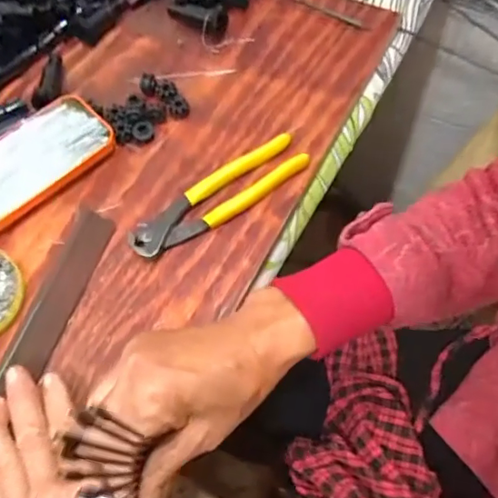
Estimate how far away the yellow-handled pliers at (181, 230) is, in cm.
44.0
